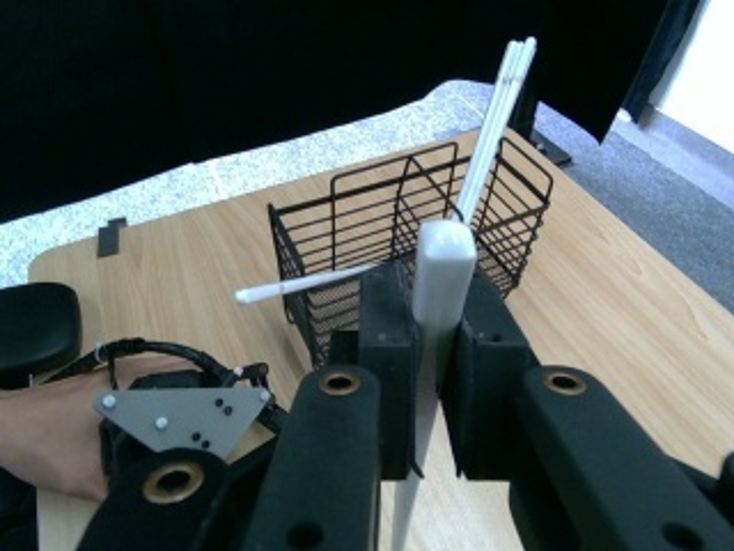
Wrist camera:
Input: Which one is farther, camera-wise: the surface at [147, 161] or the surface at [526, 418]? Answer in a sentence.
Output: It's the surface at [147, 161].
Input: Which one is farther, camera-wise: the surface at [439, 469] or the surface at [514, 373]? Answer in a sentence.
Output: It's the surface at [439, 469].
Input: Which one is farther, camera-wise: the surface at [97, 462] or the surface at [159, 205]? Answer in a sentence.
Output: It's the surface at [159, 205].
